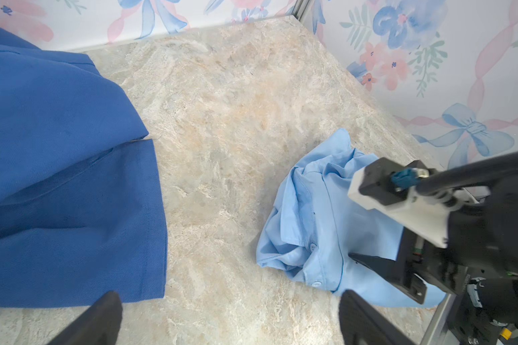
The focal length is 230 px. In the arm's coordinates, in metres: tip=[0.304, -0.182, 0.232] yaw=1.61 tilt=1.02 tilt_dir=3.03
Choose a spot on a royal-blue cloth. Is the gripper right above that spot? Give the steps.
Royal-blue cloth: at (22, 122)
Spot straight below the gripper: (186, 312)
Error right in the picture ≈ -0.200 m
Error up in the picture ≈ 0.170 m
Picture right, in the arm's axes = (cos(yaw), sin(yaw)) = (cos(1.61), sin(1.61)) = (-0.039, 0.999)
Picture up, in the arm's axes = (-sin(yaw), cos(yaw)) = (-0.999, -0.039)
Move = error right × picture right + error up × picture up = -0.200 × (-0.039, 0.999) + 0.170 × (-0.999, -0.039) = (-0.162, -0.206) m
Goal = tip + move = (0.304, -0.182) + (-0.162, -0.206) = (0.142, -0.388) m
Distance to move = √((-0.162)² + (-0.206)²) = 0.262 m
Lined up (within 0.02 m)? 0.262 ≥ 0.02, so no
